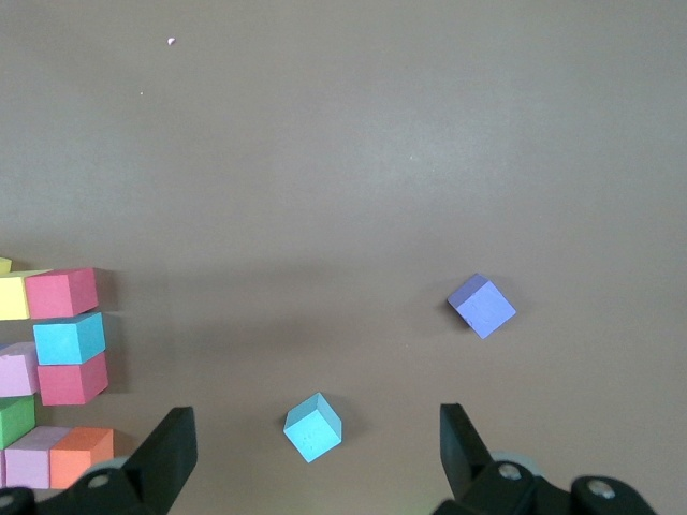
Could you tell me whether the loose cyan cube would fit into a gap 20 cm wide? Write 1 for yes and 0 for no.

1

Give the depth of the loose cyan cube relative to the camera.

I'd say 59.3 cm.

